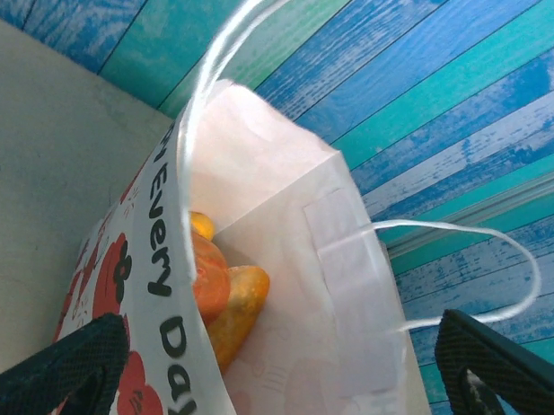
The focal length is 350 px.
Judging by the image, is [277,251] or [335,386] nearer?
[335,386]

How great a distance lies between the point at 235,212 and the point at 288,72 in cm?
29.6

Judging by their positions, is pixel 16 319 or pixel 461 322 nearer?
pixel 461 322

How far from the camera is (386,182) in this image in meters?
0.783

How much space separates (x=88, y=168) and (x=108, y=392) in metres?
0.384

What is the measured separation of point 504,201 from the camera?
2.776ft

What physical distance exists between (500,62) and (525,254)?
0.463m

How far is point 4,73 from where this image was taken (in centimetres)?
38.8

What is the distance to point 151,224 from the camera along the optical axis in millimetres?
161

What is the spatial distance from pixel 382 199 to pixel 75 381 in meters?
0.817

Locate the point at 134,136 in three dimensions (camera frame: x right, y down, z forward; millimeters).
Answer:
(-198, -98, 485)

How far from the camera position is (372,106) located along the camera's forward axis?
0.604m

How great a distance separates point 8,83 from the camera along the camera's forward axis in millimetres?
386

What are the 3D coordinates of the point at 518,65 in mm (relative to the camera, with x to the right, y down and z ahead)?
(390, -230, 558)

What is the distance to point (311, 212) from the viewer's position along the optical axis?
0.935 feet

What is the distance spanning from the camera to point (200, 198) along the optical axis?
31.7 cm

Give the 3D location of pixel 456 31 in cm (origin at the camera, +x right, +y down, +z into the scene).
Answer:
(26.2, -25.6, 50.5)

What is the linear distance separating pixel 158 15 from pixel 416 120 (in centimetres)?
45.9

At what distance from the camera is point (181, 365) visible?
127 mm

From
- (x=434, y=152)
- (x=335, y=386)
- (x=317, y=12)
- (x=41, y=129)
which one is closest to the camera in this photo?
(x=335, y=386)

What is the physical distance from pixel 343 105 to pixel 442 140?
23.5cm

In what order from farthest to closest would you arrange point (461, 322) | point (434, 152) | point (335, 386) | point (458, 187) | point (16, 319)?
point (458, 187)
point (434, 152)
point (16, 319)
point (335, 386)
point (461, 322)

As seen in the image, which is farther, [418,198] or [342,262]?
[418,198]
